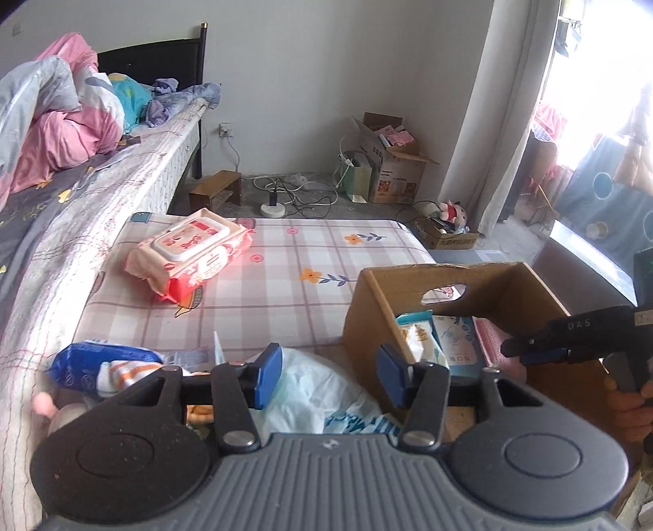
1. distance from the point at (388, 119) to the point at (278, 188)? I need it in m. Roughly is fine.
Approximately 0.86 m.
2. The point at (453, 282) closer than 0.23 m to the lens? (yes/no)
no
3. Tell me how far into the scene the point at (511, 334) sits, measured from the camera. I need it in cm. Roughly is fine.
The depth is 44 cm.
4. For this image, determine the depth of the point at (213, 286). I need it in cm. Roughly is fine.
I'd estimate 43 cm.
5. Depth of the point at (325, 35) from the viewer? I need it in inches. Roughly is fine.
53 in or so.
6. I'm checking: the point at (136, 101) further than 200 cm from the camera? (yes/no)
no
